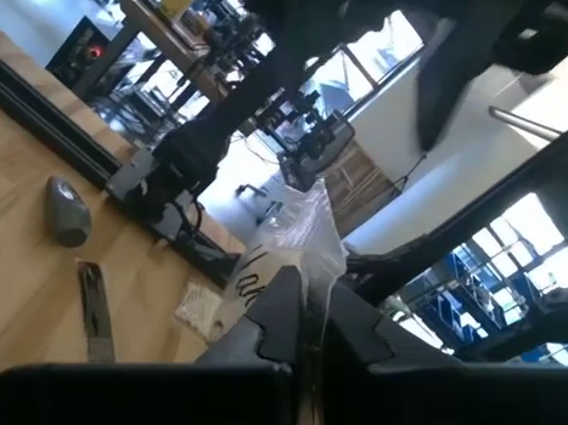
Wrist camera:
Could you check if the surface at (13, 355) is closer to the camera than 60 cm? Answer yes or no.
yes
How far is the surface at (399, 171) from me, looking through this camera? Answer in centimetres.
Maybe 505.8 cm.
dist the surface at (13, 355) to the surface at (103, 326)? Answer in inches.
3.8 in or so.
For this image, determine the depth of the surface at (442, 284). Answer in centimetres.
483.3 cm, roughly.
